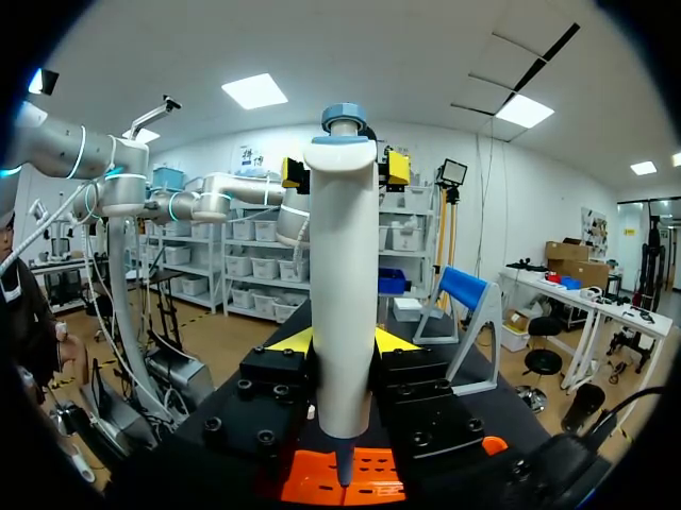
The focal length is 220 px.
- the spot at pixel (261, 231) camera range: 2.39 metres.
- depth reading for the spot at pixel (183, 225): 2.68 metres.
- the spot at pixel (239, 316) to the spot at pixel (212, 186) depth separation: 1.84 metres.
